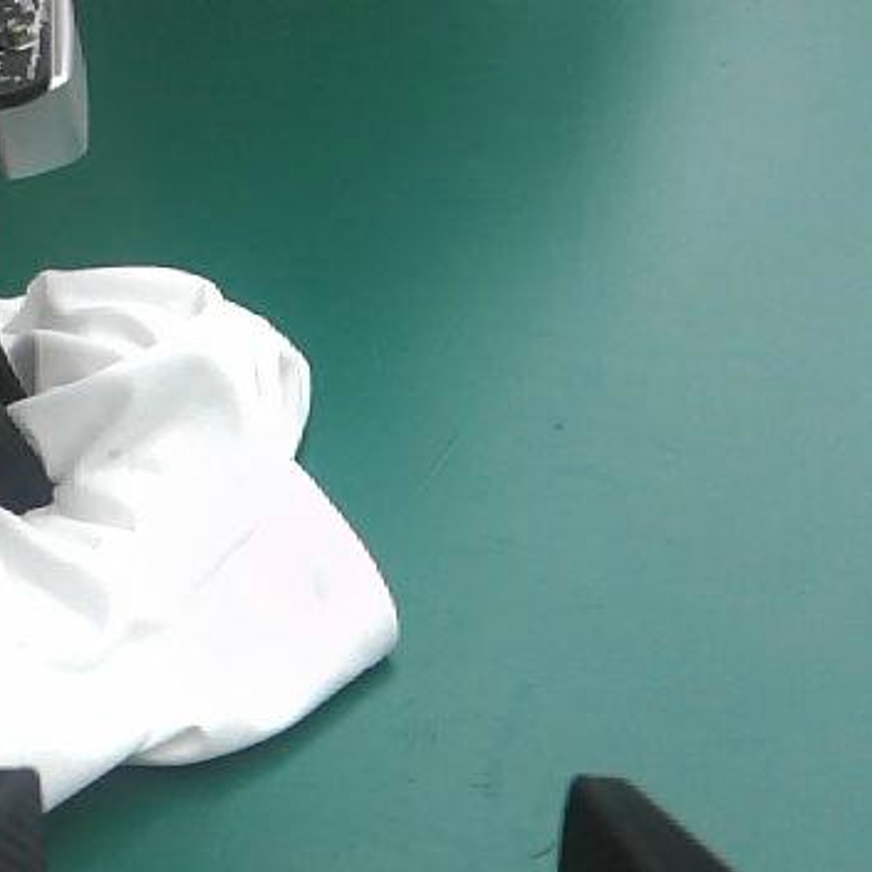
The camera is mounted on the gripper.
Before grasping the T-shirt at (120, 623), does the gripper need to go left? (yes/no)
yes
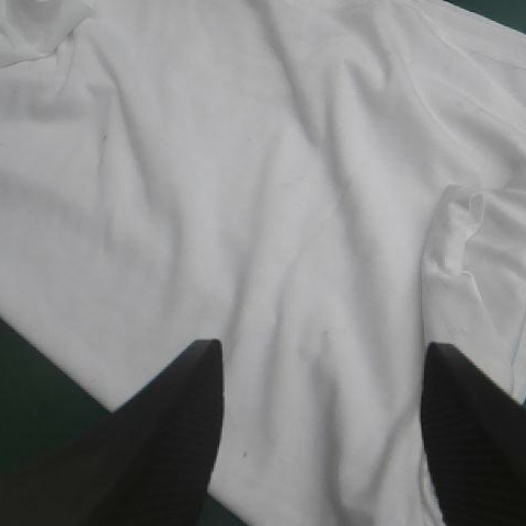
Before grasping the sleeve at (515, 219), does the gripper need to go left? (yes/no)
no
